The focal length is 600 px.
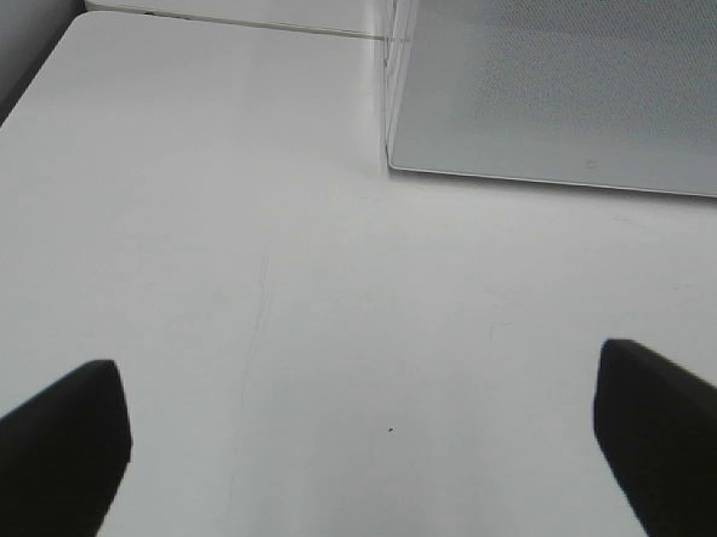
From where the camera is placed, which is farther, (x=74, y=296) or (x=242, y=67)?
(x=242, y=67)

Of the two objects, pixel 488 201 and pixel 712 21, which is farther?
pixel 488 201

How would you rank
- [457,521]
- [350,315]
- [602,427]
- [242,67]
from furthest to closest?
1. [242,67]
2. [350,315]
3. [457,521]
4. [602,427]

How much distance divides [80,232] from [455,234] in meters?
0.29

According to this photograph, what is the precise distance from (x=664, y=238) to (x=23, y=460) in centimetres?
49.6

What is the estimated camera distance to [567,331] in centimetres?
42.0

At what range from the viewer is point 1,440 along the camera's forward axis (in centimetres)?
8.9

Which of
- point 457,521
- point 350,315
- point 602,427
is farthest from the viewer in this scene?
point 350,315

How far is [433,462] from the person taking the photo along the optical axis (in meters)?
0.36

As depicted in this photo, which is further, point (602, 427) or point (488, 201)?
point (488, 201)

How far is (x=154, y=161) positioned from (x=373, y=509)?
34.5cm

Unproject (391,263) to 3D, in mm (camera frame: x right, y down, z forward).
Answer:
(25, -4, 459)

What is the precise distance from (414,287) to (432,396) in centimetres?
8.8

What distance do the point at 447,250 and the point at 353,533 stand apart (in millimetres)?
217

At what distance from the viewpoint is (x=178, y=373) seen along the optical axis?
39.7 cm

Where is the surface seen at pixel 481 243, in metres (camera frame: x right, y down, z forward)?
(0.096, -0.020, 0.468)

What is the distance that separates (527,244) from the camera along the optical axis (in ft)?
1.54

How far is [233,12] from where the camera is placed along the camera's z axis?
0.69 meters

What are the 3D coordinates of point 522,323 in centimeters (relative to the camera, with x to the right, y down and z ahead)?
(11.6, 3.9, 42.5)

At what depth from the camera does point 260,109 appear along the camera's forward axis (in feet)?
1.88

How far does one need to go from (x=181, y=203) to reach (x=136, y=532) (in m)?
0.25

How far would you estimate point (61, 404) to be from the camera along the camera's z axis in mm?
100

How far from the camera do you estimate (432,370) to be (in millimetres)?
403
